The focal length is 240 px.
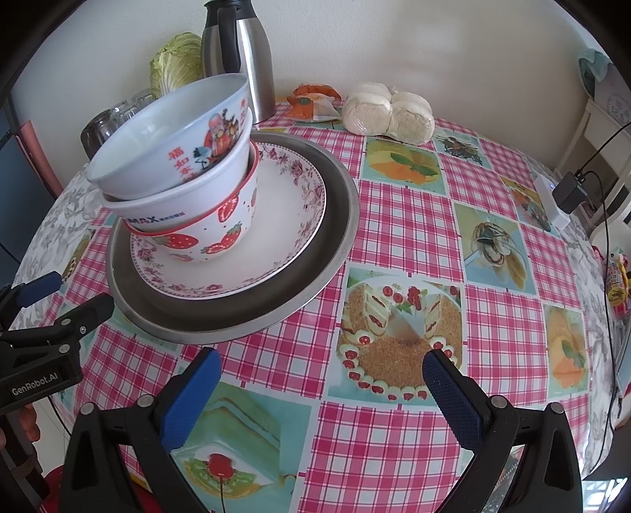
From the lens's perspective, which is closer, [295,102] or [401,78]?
[295,102]

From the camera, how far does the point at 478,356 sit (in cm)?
17.7

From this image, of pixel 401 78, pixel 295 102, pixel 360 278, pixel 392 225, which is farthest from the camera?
pixel 401 78

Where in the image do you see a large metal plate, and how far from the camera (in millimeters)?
(316,276), 157 millimeters

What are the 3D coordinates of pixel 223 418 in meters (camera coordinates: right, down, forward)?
(-0.074, 0.108, 0.153)

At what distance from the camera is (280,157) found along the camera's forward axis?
0.729ft

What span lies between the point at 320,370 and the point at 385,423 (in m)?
0.07

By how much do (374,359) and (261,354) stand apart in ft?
0.29

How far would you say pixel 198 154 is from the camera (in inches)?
3.70

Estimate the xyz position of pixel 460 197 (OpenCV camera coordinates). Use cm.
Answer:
(18.7, -10.7, 27.1)

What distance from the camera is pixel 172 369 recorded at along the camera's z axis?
167 millimetres

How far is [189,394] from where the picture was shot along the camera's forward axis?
0.07 metres

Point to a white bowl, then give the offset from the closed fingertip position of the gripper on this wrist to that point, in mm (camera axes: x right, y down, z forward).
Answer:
(185, 201), offset (-72, -76, -21)

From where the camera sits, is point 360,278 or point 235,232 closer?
point 235,232

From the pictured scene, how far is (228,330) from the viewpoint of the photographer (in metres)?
0.13

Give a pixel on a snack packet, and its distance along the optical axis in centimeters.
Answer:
[316, 105], 32.3 centimeters

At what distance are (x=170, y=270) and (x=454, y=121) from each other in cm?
62.7

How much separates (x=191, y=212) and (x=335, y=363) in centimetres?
14.5

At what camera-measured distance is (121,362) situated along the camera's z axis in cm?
16.3

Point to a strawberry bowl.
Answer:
(212, 237)

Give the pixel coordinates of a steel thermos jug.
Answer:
[244,59]

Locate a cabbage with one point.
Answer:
(177, 63)

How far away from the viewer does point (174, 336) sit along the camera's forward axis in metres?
0.13
